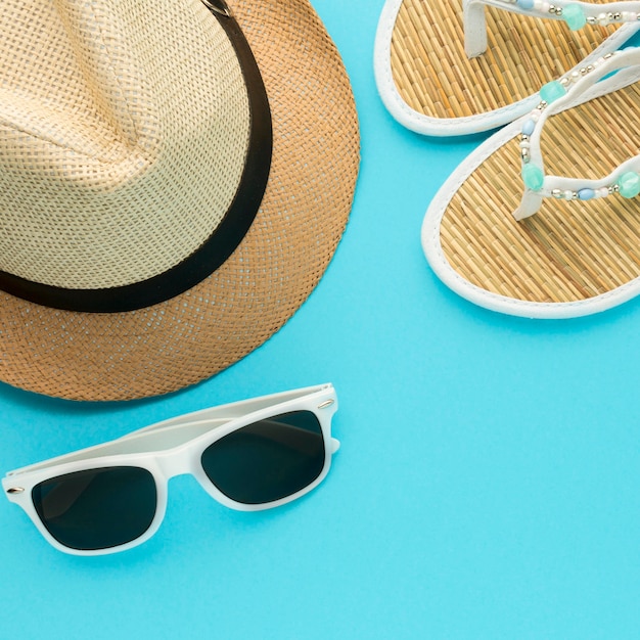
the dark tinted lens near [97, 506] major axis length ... 2 in.
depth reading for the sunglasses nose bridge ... 19 in.
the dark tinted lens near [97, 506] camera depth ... 19 in.
